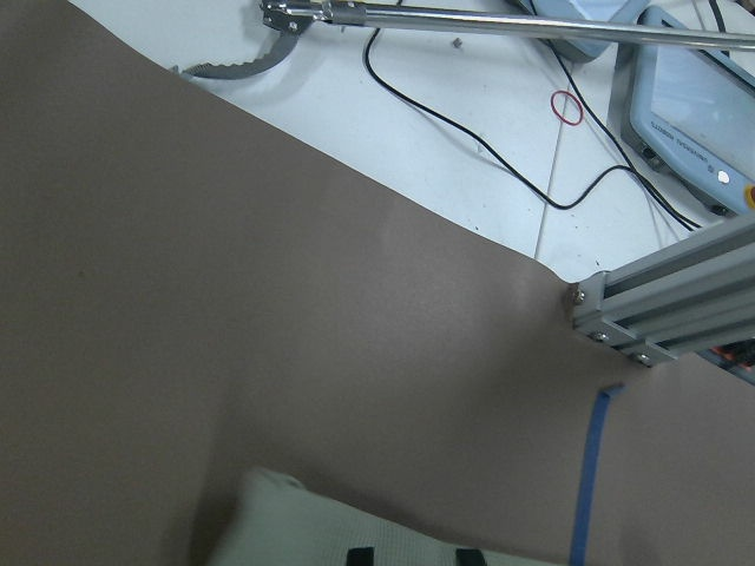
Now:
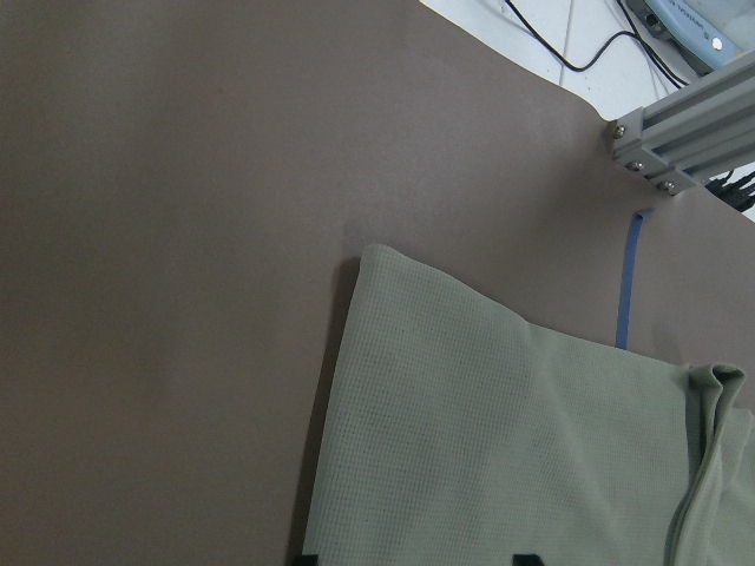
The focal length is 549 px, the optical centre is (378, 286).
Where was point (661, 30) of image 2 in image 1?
[659, 163]
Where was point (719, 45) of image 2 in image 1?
[725, 178]
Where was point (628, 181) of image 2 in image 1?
[591, 351]
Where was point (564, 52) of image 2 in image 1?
[548, 190]
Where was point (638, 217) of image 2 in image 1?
[604, 395]
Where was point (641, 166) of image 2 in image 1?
[605, 338]
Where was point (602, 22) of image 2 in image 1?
[593, 157]
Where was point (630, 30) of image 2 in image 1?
[625, 164]
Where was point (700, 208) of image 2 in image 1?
[687, 378]
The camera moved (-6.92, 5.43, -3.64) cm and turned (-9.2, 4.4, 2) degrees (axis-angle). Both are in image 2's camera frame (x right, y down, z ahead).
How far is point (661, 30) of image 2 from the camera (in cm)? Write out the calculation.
In image 1: (659, 163)
Lens distortion: small
Without the rotation = (659, 163) rotated by (9.2, -4.4, -2) degrees = (614, 63)
Shift in x = 614 - 661 = -47 px
Pixels from centre = 614 - 378 = 236 px
Depth = (focal length * move right - pixels from centre * move ahead) / shift = (549 * (-6.92) - 236 * (-3.64)) / (-47) = (-3799.08 - (-859.04)) / (-47) = -2940.04 / (-47) = 62.6 cm
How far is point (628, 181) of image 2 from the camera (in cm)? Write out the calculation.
In image 1: (591, 351)
Lens distortion: small
Without the rotation = (591, 351) rotated by (9.2, -4.4, -2) degrees = (543, 255)
Shift in x = 543 - 628 = -85 px
Pixels from centre = 543 - 378 = 165 px
Depth = (focal length * move right - pixels from centre * move ahead) / shift = (549 * (-6.92) - 165 * (-3.64)) / (-85) = (-3799.08 - (-600.6)) / (-85) = -3198.48 / (-85) = 37.6 cm
